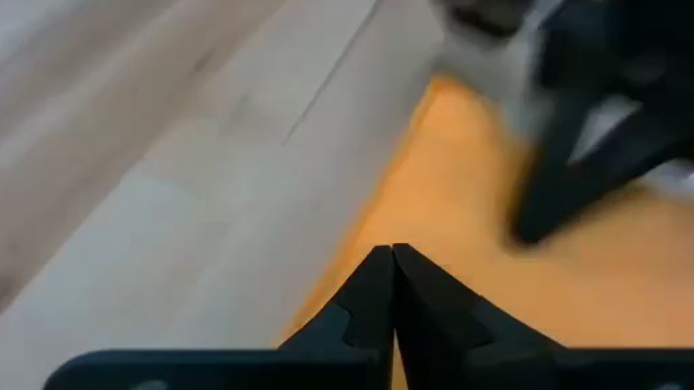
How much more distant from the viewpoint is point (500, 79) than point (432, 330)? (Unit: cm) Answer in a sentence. My estimate is 14.9cm.
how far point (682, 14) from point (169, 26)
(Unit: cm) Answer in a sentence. They're about 20.4cm apart.
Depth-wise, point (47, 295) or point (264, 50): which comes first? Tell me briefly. Looks like point (47, 295).
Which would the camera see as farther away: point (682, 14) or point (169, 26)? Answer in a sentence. Point (169, 26), it's more distant.
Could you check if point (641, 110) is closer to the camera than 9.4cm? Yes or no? no
